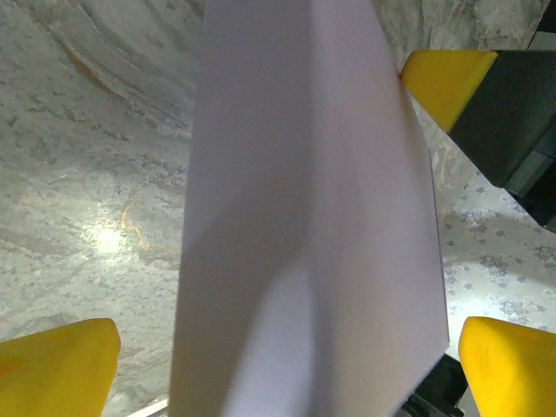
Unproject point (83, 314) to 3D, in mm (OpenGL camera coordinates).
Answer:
(-83, -45, -142)

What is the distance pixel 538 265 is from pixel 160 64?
2.275ft

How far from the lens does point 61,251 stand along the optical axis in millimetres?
122

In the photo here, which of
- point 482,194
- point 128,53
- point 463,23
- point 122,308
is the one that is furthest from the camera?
point 482,194

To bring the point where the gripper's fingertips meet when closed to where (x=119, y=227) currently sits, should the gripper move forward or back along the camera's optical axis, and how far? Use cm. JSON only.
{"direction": "forward", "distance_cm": 4.2}

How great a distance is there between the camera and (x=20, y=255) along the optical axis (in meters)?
0.113

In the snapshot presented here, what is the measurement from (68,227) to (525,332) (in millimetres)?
141

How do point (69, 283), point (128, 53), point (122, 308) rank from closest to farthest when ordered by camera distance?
point (128, 53), point (69, 283), point (122, 308)

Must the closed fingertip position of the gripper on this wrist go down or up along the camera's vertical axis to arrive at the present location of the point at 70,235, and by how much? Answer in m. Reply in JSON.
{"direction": "up", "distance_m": 0.025}

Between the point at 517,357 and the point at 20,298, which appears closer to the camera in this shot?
the point at 517,357

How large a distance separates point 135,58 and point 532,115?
0.150m

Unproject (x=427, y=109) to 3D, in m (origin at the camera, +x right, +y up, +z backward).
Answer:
(0.066, 0.045, -0.154)

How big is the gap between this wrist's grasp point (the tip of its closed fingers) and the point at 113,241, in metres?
0.084

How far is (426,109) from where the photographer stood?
0.507 feet

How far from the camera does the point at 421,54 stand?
0.155m

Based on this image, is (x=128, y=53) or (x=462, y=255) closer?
(x=128, y=53)

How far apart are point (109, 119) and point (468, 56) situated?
14.0 centimetres

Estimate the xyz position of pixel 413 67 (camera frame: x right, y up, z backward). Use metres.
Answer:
(0.062, 0.066, -0.158)

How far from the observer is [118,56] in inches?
4.20

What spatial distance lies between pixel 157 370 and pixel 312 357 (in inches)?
6.85

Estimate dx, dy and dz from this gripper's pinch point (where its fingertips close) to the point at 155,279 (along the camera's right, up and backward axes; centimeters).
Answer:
(-6.2, 0.1, -7.0)

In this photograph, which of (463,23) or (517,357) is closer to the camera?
(517,357)

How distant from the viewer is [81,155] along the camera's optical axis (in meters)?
0.112

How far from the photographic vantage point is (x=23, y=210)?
0.352 ft

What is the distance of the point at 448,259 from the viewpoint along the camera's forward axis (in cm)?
67.3

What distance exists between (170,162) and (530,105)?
0.477 feet

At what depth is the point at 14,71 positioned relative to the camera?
9.0 cm
